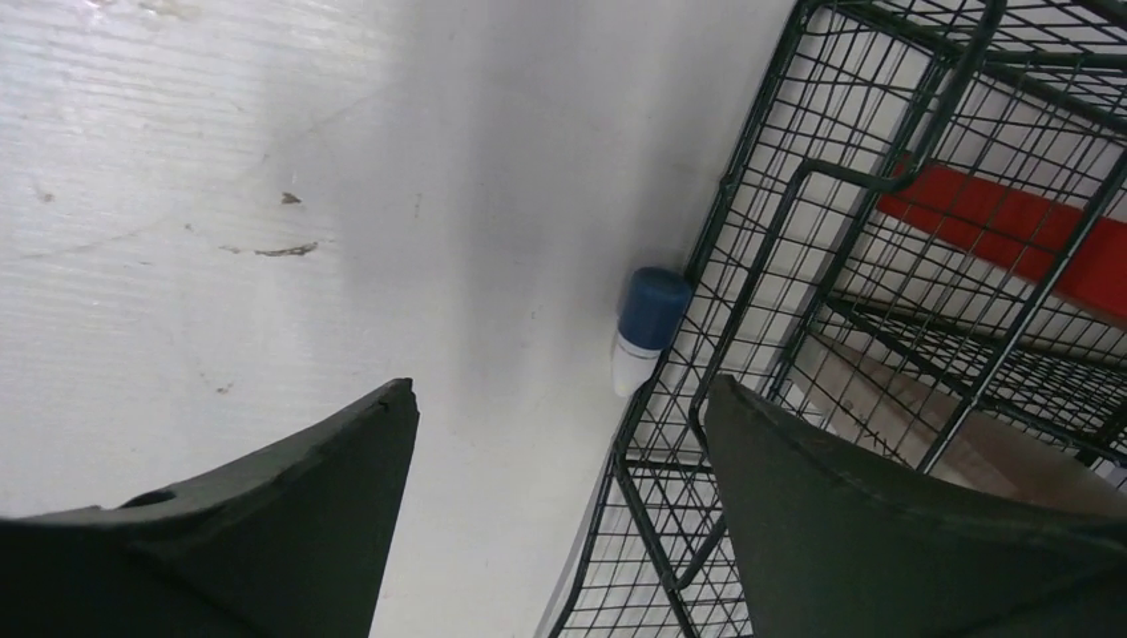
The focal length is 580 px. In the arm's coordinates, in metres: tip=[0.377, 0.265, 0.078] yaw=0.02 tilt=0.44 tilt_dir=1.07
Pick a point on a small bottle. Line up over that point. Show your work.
Small bottle: at (659, 293)
Going straight down, the gripper lands at: (520, 292)
Offset right in the picture ≈ 0.045 m
Offset up in the picture ≈ 0.002 m
Picture right, in the arm's axes = (cos(yaw), sin(yaw)) = (cos(0.02), sin(0.02)) = (1.000, 0.020)
Picture up, in the arm's axes = (-sin(yaw), cos(yaw)) = (-0.020, 1.000)
Move = offset right × picture right + offset up × picture up = 0.045 × (1.000, 0.020) + 0.002 × (-0.020, 1.000) = (0.045, 0.003) m
New position = tip + move = (0.377, 0.265) + (0.045, 0.003) = (0.422, 0.268) m
Length of the move = √(0.045² + 0.003²) = 0.045 m
Already lined up (within 0.02 m)? 0.045 ≥ 0.02, so no
